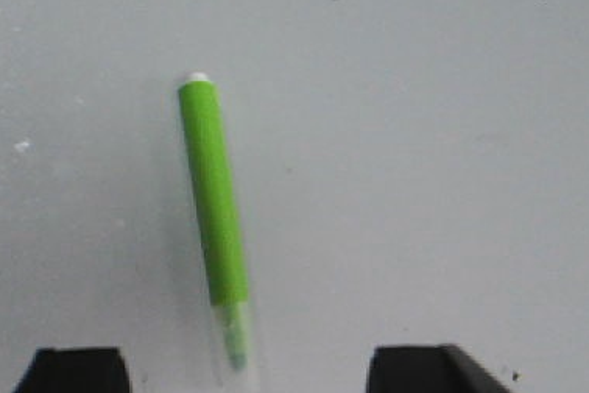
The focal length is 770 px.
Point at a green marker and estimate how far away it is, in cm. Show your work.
Location: (198, 97)
Edge pixels: (195, 73), (242, 374)
Apparent size = sqrt((242 - 195)^2 + (374 - 73)^2) = 305 px
True size ≈ 13.0 cm
Depth = focal length * true size / apparent size = 770 * 13.0 / 305 = 32.8 cm
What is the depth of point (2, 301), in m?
0.309
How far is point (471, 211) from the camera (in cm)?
33.3
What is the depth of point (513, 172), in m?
0.339
